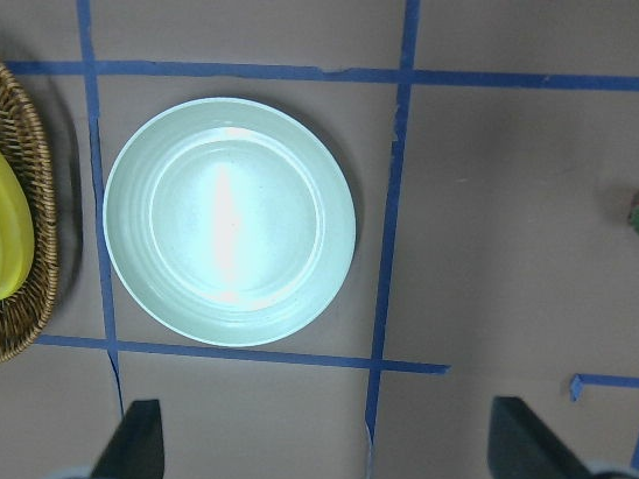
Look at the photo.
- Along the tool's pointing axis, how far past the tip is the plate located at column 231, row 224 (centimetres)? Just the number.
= 29.0
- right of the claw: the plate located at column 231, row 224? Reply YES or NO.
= NO
